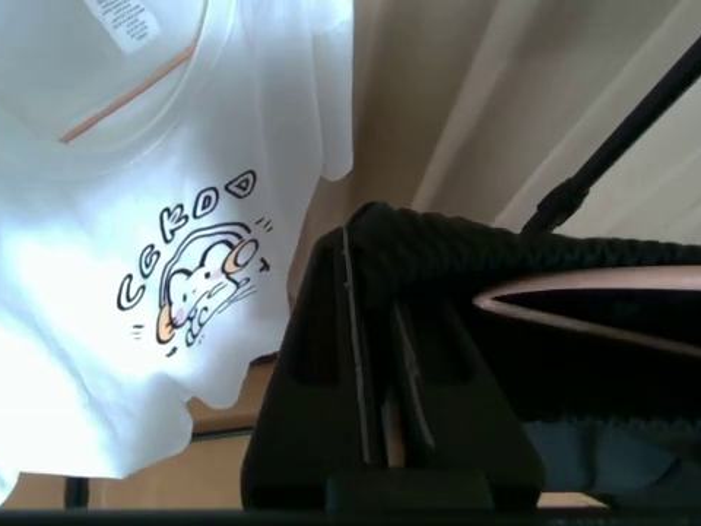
**Work out whether the spot at pixel x=456, y=79 or the spot at pixel x=246, y=401 is the more distant one. Answer in a sentence.**
Between the spot at pixel x=456, y=79 and the spot at pixel x=246, y=401, the object deeper in the scene is the spot at pixel x=246, y=401.

**distance camera the spot at pixel x=622, y=138
Answer in a sentence.**
The range from the camera to the spot at pixel x=622, y=138 is 40.7 cm.

**Looking at this photo, what's the depth of the spot at pixel x=580, y=139? Answer in a sentence.**
The picture puts the spot at pixel x=580, y=139 at a depth of 82.8 cm.

